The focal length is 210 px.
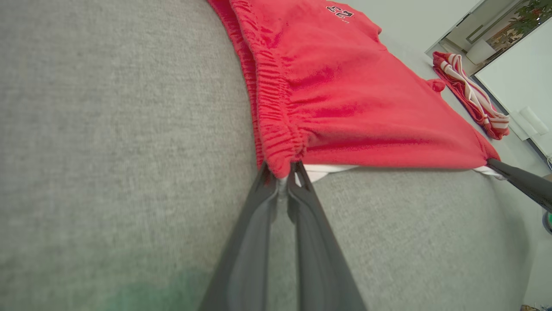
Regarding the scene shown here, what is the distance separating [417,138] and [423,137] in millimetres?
11

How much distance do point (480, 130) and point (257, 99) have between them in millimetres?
415

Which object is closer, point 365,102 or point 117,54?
point 117,54

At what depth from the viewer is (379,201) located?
130 millimetres

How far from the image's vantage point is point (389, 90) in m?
0.204

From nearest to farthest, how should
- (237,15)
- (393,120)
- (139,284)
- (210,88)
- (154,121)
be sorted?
1. (139,284)
2. (154,121)
3. (210,88)
4. (237,15)
5. (393,120)

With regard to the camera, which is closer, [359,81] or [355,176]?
[355,176]

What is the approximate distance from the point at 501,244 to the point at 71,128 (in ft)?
1.115

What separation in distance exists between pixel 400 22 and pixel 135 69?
3.269 ft

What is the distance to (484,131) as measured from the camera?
1.141 ft

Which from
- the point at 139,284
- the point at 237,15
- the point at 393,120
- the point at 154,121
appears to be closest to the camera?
the point at 139,284

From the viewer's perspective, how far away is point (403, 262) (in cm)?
11.8

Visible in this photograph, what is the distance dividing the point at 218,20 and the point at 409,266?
204 mm

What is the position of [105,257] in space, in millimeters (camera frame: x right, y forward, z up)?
(-54, 63, -35)

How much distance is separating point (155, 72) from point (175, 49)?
24 millimetres

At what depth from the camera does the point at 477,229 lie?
0.177 m

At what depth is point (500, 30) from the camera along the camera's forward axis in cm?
305.2

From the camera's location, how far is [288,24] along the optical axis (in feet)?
0.555

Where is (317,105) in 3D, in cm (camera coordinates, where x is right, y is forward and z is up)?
(2.8, 13.9, 2.8)

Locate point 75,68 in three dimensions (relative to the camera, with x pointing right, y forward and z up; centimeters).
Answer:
(-8.8, 8.7, 3.5)

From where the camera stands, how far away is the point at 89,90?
0.085m

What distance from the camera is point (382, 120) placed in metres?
0.166

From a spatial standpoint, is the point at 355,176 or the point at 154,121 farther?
the point at 355,176
